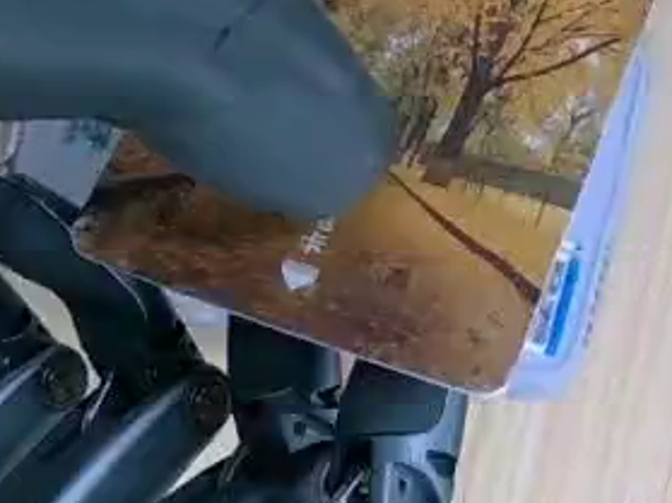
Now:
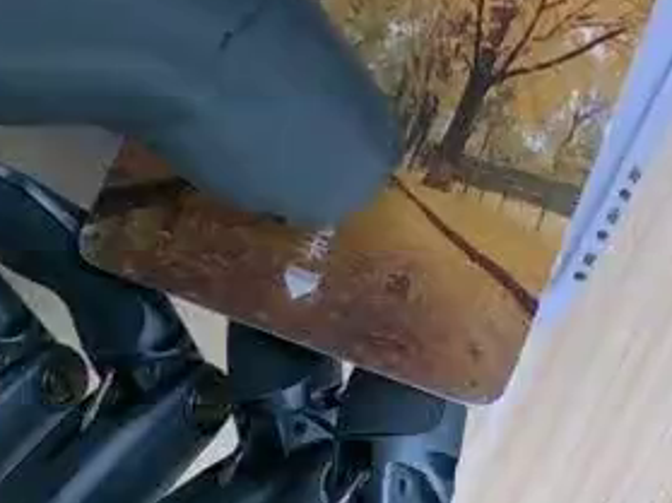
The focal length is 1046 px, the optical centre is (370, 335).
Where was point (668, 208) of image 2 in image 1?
[614, 274]
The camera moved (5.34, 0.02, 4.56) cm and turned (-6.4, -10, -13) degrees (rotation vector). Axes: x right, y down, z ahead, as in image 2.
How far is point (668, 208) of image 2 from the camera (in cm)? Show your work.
Match in image 1: (614, 274)
Lens distortion: small
With the camera's turn undone = (614, 274) rotated by (6.4, 10, 13) degrees = (841, 231)
Disparity in x = 841 - 668 = 173 px
Pixels from centre = 841 - 370 = 471 px
Depth = (focal length * move right - pixels from centre * move ahead) / disparity = (1046 * 5.34 - 471 * 4.56) / 173 = (5585.64 - 2147.76) / 173 = 3437.88 / 173 = 19.9 cm
